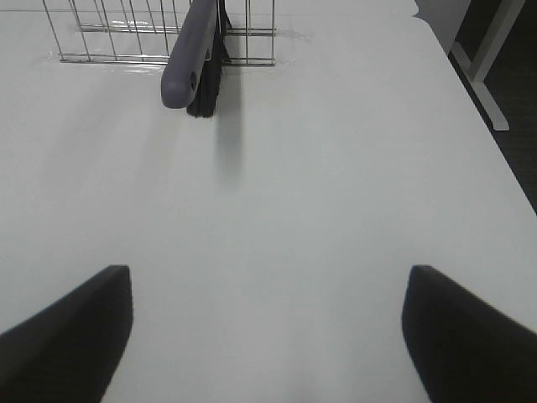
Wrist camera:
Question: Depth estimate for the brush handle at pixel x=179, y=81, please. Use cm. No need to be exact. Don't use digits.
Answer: thirty-five centimetres

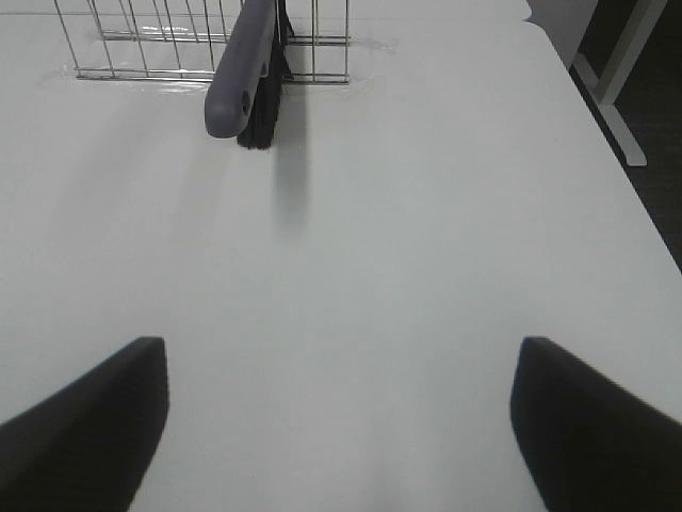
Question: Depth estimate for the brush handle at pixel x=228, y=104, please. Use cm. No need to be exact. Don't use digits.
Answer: thirty-five centimetres

